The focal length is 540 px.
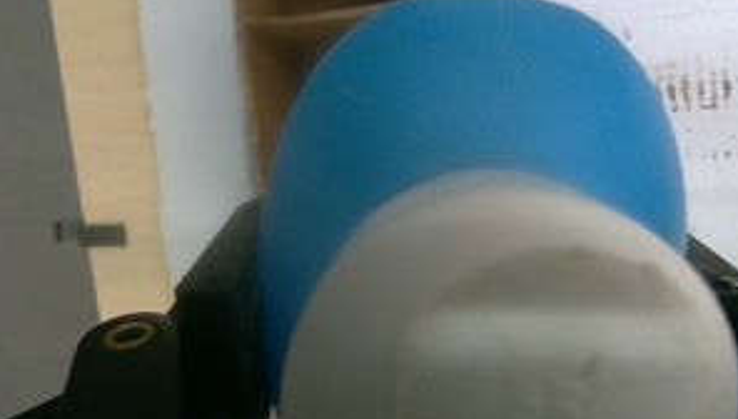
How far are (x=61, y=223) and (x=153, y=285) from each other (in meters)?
0.113

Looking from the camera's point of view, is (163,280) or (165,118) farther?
(163,280)

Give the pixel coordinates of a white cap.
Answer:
[502,305]

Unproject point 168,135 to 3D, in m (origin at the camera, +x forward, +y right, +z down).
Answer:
(0.475, -0.174, -0.064)

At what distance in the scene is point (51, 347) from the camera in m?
1.255

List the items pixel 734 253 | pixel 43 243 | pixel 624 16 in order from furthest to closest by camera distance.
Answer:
pixel 43 243 > pixel 734 253 > pixel 624 16

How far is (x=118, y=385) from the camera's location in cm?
6.3

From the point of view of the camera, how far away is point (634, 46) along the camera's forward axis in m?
0.431

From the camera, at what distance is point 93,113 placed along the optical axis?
0.489 m

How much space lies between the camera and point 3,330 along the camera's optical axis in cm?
125.7

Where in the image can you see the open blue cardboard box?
(320, 6)

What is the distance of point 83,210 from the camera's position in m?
0.508

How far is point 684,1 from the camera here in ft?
1.384

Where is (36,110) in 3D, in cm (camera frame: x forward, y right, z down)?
(115.9, -70.5, -21.0)

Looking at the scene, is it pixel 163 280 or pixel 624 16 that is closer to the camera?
pixel 624 16

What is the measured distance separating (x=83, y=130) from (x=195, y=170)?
114 millimetres

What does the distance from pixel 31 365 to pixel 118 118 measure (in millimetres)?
1049

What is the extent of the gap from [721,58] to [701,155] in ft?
0.264

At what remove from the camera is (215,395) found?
78mm
